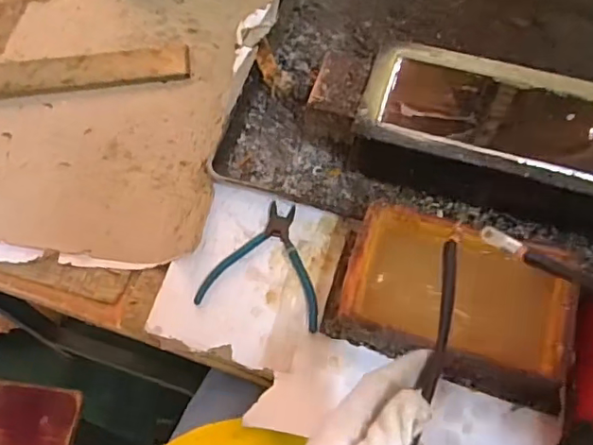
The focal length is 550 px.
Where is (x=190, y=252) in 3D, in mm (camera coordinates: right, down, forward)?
(-116, 34, 591)

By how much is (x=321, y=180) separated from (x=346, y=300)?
0.186 meters

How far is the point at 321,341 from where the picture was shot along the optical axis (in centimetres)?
54.8

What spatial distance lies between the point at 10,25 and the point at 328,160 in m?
0.523

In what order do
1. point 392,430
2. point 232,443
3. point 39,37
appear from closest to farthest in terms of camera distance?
point 392,430
point 232,443
point 39,37

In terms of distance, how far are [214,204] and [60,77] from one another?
300mm

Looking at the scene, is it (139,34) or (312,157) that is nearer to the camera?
(312,157)

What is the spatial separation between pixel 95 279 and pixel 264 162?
0.237 m

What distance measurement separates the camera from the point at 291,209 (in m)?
0.620

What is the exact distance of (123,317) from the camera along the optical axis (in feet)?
1.931

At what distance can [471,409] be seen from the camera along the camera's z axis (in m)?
0.519

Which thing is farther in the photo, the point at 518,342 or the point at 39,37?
the point at 39,37

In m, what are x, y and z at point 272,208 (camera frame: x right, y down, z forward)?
(-0.028, -0.015, 0.620)

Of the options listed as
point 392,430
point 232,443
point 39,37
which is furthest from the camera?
point 39,37

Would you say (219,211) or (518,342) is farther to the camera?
(219,211)

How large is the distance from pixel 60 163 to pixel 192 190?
0.179m

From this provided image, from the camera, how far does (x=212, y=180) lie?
0.627m

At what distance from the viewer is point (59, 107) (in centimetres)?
72.6

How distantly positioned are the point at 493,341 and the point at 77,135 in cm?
55.2

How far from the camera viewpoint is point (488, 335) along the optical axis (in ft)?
1.709

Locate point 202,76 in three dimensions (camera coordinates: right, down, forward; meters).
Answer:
(-0.126, -0.194, 0.744)

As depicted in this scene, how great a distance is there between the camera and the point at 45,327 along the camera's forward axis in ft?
3.949

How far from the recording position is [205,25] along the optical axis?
784 millimetres
